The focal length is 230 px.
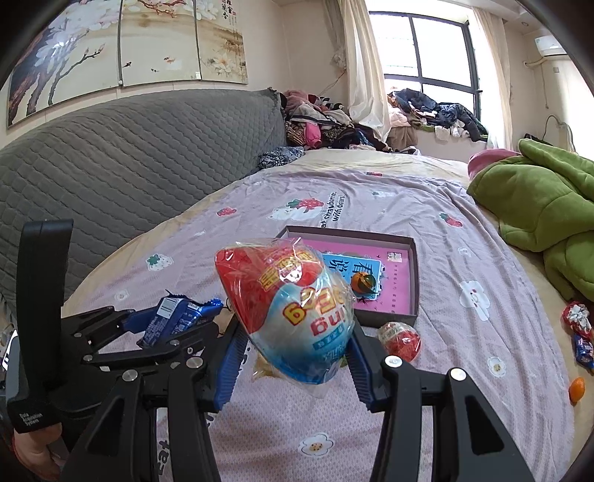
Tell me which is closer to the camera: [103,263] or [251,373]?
[251,373]

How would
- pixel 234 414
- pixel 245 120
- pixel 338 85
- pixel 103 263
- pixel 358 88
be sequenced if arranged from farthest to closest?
pixel 338 85 → pixel 358 88 → pixel 245 120 → pixel 103 263 → pixel 234 414

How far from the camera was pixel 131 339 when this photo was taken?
0.315 meters

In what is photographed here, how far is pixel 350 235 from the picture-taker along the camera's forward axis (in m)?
0.499

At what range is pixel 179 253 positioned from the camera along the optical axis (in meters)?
0.549

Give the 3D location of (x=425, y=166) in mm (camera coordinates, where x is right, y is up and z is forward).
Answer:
(754, 537, 1080)

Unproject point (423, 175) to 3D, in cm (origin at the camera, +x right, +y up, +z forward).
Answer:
(63.6, 41.4, 94.1)

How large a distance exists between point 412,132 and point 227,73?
2.063 meters

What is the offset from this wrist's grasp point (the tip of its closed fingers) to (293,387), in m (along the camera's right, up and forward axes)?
(-0.002, -0.118, 0.114)

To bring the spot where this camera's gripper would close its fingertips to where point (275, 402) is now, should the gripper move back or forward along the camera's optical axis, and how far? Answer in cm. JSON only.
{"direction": "forward", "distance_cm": 9.8}

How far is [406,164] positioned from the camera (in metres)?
1.121

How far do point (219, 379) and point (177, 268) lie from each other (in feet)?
1.602

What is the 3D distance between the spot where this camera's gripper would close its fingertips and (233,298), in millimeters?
51

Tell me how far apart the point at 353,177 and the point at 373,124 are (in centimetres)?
161.2

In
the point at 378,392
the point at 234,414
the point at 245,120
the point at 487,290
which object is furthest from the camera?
the point at 245,120

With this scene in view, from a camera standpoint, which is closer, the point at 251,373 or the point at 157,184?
the point at 251,373

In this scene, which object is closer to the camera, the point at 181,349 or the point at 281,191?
the point at 181,349

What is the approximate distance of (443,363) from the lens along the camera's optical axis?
23.2 centimetres

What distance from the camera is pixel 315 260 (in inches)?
3.85

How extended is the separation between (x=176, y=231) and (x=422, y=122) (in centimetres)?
280.8

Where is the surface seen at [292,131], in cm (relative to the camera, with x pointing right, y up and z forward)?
(-1.9, 107.7, 170.5)

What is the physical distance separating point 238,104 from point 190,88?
1.134ft

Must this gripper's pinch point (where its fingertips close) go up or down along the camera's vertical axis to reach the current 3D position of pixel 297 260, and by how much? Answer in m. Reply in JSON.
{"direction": "up", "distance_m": 0.036}

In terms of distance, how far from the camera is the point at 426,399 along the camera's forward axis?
6.1 cm

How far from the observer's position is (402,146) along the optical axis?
85.88 inches

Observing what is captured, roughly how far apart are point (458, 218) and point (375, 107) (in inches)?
80.71

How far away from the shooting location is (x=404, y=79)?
7.113 feet
